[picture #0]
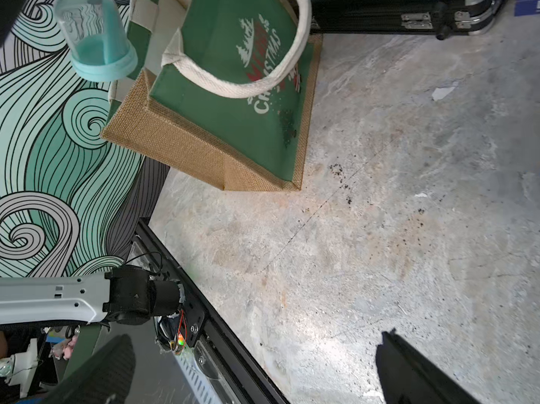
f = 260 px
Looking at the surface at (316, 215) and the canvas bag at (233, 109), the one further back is the surface at (316, 215).
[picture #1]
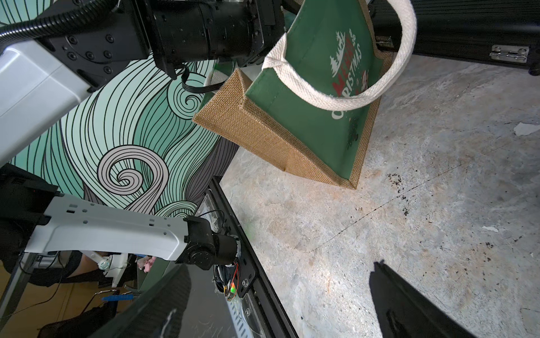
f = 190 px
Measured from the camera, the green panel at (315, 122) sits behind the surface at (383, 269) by 6 inches.
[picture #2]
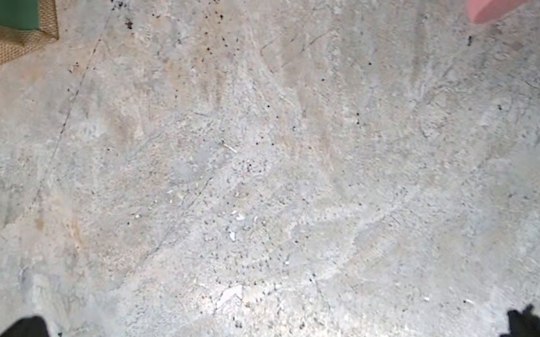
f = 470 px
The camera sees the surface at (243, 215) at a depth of 13 inches.
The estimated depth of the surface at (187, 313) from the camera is 13 inches.
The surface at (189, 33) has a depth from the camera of 13 inches.
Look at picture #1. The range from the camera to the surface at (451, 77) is 11 inches.
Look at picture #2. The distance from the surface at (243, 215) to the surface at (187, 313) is 3 inches.
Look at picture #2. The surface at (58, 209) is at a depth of 15 inches.
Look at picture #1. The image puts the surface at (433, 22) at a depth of 10 inches.
